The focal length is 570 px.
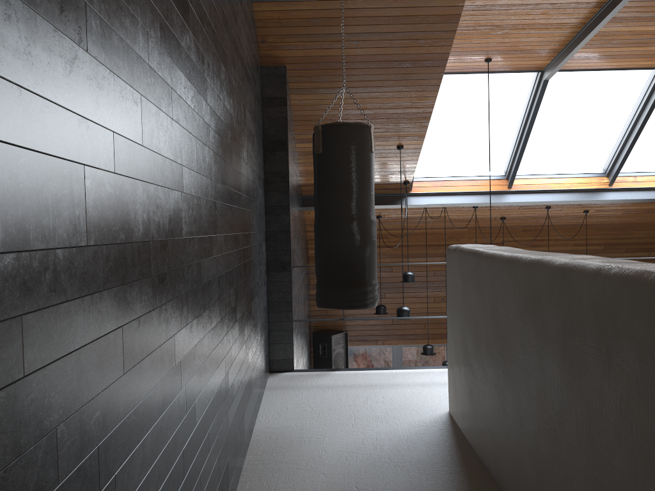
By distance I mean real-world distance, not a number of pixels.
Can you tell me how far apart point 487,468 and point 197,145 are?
6.96 ft

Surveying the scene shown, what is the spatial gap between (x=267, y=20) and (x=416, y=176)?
11.7ft

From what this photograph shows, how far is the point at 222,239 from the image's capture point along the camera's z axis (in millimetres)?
2458

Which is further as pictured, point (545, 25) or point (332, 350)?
point (332, 350)

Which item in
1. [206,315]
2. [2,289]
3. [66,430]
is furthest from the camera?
[206,315]

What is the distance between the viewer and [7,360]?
712 millimetres

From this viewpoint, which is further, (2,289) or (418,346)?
(418,346)

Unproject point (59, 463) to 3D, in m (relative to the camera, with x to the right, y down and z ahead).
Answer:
(-0.40, 0.33, 0.85)

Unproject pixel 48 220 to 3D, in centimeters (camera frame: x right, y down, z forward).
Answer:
(-41, -3, 83)

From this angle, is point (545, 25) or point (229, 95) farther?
point (545, 25)

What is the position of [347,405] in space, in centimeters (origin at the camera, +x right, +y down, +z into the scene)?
(14, 112, 395)

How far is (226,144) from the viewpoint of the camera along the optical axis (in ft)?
8.74

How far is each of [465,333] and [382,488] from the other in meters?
0.99

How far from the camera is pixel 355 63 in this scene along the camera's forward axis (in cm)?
484

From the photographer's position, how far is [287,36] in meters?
4.50

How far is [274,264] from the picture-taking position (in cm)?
489

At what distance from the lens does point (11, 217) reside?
0.73 m

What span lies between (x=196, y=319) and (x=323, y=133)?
2.23m

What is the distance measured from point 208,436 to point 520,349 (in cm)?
126

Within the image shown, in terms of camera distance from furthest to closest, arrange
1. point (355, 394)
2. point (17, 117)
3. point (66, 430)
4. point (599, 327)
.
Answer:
point (355, 394) → point (599, 327) → point (66, 430) → point (17, 117)

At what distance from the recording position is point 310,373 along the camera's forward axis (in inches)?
190

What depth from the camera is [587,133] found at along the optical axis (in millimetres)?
6936

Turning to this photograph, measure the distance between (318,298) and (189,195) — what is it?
2206mm
